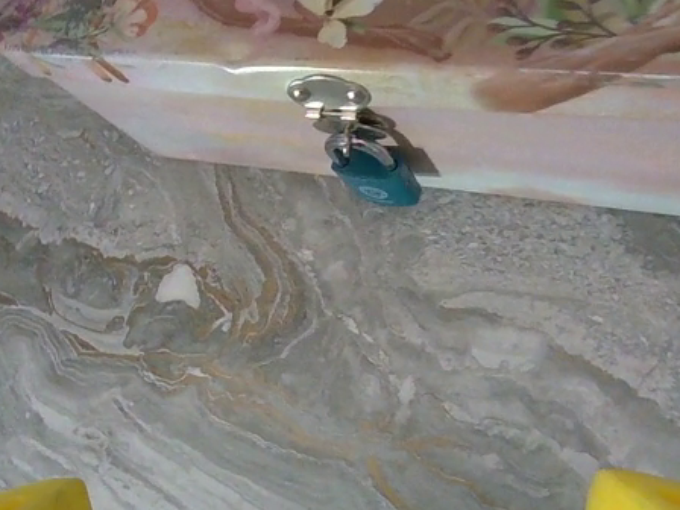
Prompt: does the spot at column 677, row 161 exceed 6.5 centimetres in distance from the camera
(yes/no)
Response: Yes

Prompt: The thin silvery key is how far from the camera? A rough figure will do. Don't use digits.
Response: Not in view

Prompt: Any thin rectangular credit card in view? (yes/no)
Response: No

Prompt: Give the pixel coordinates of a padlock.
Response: column 375, row 178

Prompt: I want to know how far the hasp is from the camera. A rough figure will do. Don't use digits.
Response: Sixteen centimetres

